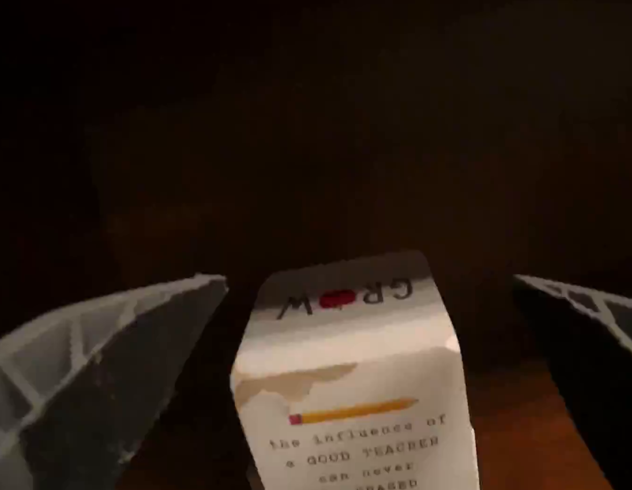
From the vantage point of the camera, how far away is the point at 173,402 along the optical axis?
1.311ft

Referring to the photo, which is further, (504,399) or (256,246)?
(256,246)

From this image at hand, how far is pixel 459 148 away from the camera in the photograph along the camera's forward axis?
33.6 centimetres

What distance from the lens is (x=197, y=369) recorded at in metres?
0.416

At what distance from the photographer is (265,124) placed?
1.097ft

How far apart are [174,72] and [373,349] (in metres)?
0.262

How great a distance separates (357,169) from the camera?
0.345 m

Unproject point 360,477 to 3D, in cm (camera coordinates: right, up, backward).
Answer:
(1.5, -8.2, -16.6)

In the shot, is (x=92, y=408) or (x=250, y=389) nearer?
(x=92, y=408)

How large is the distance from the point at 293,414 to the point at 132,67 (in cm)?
27.7

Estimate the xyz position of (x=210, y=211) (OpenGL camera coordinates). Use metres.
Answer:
(-0.082, 0.024, -0.362)

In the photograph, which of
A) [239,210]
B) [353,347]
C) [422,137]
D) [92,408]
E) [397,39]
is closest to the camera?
[92,408]

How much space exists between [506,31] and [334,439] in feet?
0.964

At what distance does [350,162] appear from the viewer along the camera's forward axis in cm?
34.3

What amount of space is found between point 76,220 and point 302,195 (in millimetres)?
163

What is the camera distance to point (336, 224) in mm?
362

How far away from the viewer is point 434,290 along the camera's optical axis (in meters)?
0.176

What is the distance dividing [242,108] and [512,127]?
0.207 m

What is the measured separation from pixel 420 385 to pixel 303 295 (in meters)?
0.063

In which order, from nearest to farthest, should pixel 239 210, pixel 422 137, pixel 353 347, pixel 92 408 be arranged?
pixel 92 408, pixel 353 347, pixel 422 137, pixel 239 210

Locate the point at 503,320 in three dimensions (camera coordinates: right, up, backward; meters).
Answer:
(0.161, -0.069, -0.391)

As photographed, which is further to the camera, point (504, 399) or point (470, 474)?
point (504, 399)

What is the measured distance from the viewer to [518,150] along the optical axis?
335mm
